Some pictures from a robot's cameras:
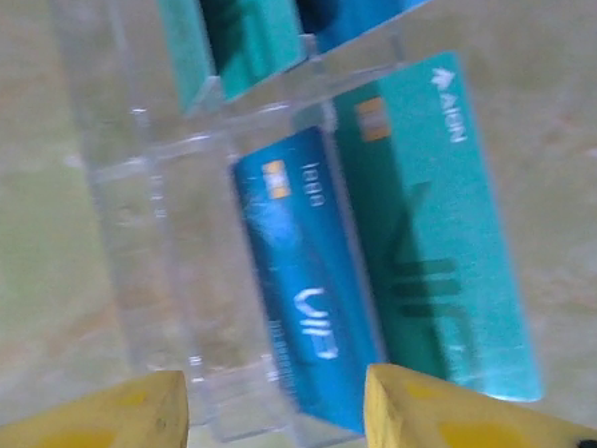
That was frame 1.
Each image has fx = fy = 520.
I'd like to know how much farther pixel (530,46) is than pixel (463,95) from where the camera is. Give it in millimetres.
Estimated 126 millimetres.
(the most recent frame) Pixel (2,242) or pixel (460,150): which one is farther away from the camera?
Farther: pixel (2,242)
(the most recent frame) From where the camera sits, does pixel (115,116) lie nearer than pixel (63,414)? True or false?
false
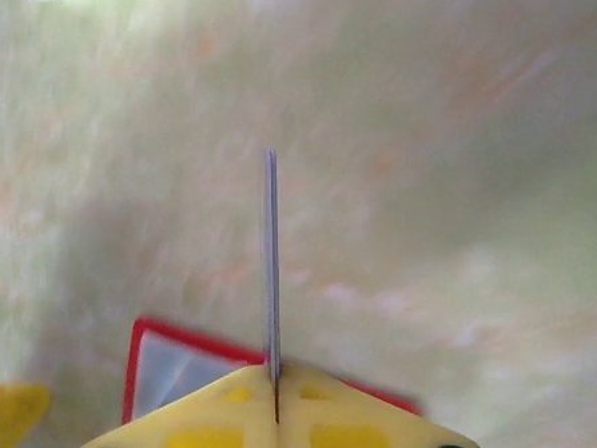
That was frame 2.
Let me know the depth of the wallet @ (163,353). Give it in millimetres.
Its depth is about 275 millimetres.
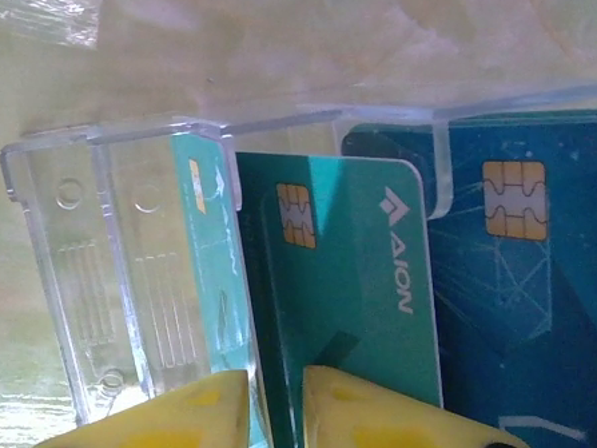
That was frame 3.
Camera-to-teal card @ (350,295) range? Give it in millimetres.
Depth: 84 millimetres.
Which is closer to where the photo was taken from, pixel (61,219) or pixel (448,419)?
It's pixel (448,419).
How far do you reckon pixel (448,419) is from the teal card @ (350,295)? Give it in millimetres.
Roughly 22 millimetres in a straight line.
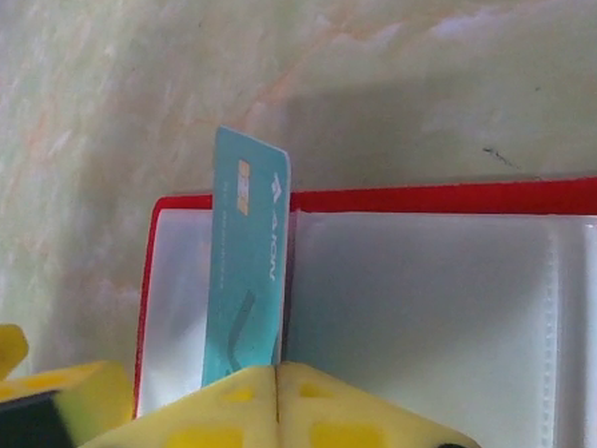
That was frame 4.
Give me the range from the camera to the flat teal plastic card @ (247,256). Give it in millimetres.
I'd estimate 107 millimetres.
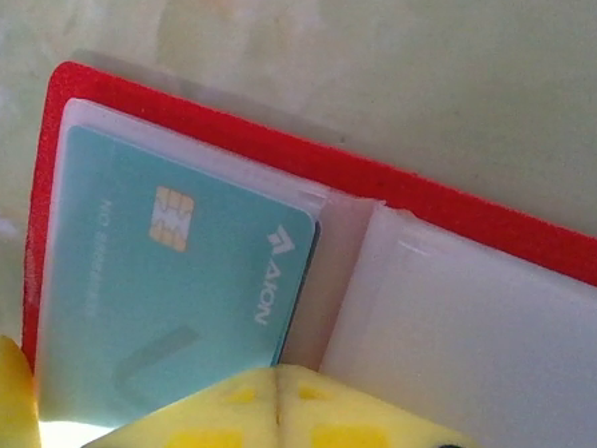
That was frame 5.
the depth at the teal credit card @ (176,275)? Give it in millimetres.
99 millimetres from the camera.
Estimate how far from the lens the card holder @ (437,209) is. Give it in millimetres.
Looks like 84 millimetres.
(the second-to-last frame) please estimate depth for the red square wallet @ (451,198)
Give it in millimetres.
The camera is 110 millimetres from the red square wallet @ (451,198).
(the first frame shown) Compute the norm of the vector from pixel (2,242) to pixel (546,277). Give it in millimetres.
approx 242 millimetres
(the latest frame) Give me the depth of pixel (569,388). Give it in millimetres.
I'd say 79 millimetres.
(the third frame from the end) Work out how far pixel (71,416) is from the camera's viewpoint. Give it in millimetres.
Its depth is about 167 millimetres.
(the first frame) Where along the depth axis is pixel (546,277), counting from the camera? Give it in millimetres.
Depth: 250 millimetres.
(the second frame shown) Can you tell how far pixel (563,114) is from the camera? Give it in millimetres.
188 millimetres, roughly.
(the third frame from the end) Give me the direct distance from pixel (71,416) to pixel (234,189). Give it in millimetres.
Roughly 118 millimetres in a straight line.
